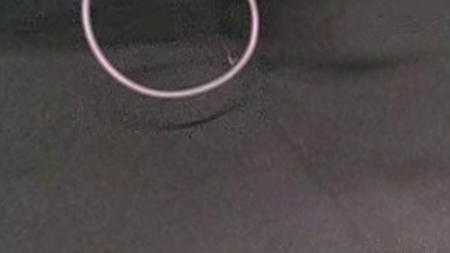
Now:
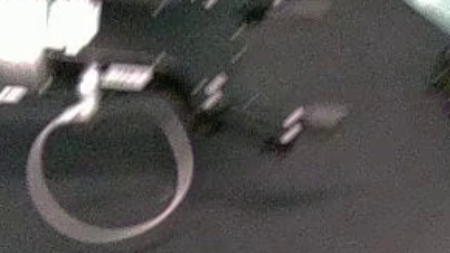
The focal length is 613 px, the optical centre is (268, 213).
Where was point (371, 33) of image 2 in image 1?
out of view
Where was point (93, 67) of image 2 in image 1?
out of view
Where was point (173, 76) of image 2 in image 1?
out of view
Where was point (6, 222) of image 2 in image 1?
[60, 92]
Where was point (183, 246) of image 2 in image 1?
[252, 113]
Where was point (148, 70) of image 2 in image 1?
out of view
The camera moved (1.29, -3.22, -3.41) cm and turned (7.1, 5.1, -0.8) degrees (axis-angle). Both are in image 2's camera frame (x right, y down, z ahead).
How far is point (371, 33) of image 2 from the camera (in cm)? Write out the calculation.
In image 1: out of view, so can't triangulate
Depth by eye ≈ 60.2 cm
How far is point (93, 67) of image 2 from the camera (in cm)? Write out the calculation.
In image 1: out of view, so can't triangulate
Depth by eye ≈ 29.6 cm
